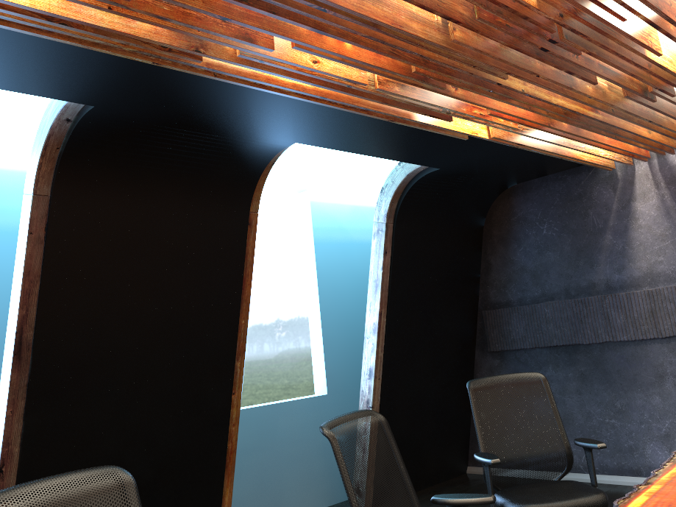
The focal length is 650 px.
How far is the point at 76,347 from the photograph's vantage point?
442 cm

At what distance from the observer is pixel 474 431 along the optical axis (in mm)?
7587

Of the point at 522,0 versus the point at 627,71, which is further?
the point at 627,71

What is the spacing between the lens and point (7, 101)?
4826mm

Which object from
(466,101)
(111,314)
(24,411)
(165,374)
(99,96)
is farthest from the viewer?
(165,374)

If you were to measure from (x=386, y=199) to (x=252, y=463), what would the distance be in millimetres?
2767

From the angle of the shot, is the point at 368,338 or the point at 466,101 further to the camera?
the point at 368,338

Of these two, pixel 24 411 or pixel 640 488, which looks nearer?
pixel 640 488

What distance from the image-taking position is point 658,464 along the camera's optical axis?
20.1 ft

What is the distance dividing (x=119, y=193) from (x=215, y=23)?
80.3 inches

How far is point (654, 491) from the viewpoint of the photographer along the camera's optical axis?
277cm

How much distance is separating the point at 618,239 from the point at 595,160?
3.00 feet

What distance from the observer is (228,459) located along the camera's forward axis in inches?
212

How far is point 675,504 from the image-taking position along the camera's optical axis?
8.38ft

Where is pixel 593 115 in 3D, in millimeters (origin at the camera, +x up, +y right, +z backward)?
(996, 1865, -4569)

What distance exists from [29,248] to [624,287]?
5.21 metres

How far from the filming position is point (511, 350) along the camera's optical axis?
23.7 ft

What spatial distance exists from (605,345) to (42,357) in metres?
5.01

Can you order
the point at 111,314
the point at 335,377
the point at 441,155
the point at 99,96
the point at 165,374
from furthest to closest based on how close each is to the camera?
the point at 335,377 → the point at 441,155 → the point at 165,374 → the point at 111,314 → the point at 99,96

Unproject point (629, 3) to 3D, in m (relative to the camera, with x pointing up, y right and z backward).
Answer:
(1.17, 1.37, -2.88)

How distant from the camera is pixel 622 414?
6349 millimetres

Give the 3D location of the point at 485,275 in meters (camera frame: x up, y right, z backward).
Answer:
(-0.25, 1.70, -7.47)

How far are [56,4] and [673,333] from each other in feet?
18.7
